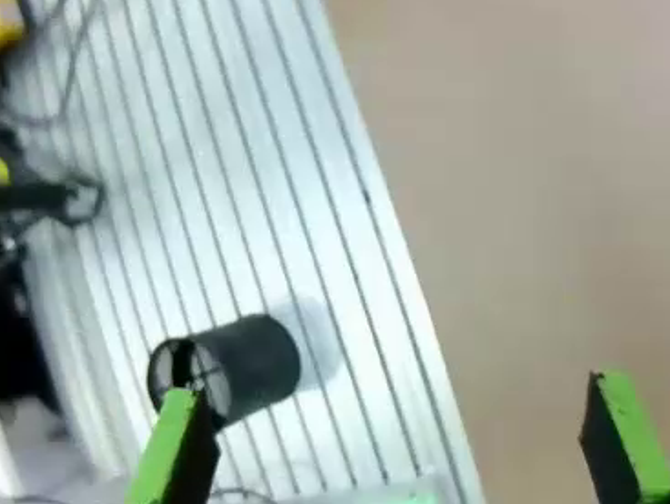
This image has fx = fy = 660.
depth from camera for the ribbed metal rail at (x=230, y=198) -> 56.2 centimeters
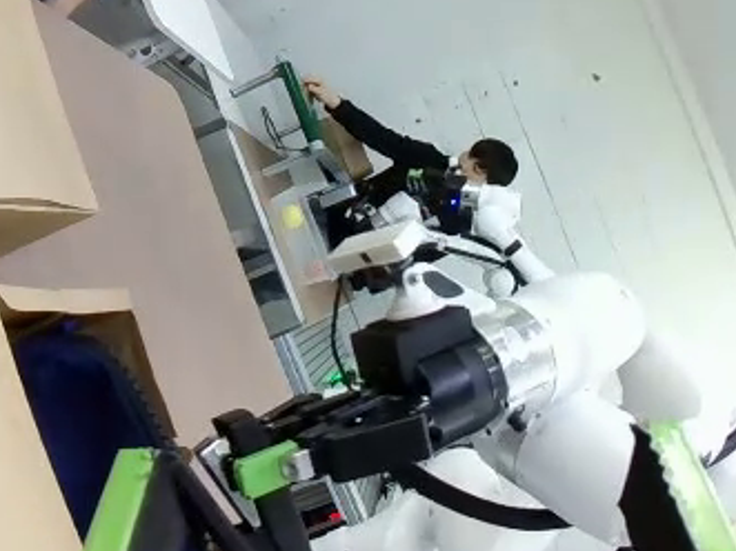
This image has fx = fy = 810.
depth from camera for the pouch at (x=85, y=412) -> 46.6 centimeters
